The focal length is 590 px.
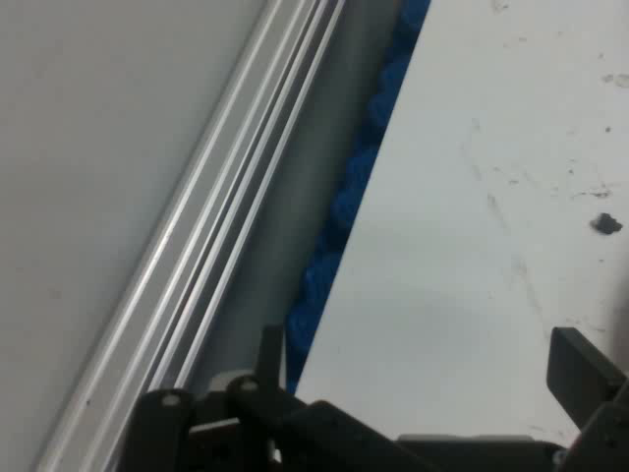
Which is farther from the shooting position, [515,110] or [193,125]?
[193,125]

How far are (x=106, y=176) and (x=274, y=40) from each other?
217mm

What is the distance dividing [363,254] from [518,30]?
22.3cm

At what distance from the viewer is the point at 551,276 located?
14.36 inches

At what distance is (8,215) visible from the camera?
15.75 inches

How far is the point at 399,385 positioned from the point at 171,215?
9.38 inches

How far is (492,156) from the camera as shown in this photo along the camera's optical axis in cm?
42.1

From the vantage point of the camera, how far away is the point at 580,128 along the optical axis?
41.1cm

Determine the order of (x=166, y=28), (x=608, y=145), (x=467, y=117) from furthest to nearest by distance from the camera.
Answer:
(x=166, y=28) > (x=467, y=117) > (x=608, y=145)

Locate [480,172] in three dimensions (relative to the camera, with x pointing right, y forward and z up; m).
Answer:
(0.116, 0.418, 0.044)

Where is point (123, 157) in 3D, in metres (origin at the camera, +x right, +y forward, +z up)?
(-0.151, 0.469, 0.061)

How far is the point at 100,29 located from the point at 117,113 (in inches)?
2.41

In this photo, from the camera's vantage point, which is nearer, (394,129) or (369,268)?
(369,268)

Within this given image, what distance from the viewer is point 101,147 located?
1.484 feet

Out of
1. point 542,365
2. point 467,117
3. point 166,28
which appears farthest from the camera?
point 166,28

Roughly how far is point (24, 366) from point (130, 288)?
90 millimetres

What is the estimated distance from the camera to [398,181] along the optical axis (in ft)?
1.43

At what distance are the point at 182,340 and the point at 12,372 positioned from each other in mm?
115

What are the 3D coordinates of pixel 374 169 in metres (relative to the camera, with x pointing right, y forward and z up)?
(0.045, 0.450, 0.050)

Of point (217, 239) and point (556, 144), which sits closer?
point (556, 144)

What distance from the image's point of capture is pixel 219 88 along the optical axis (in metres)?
0.55

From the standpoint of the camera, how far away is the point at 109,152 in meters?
0.46

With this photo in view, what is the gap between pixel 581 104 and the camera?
421 mm
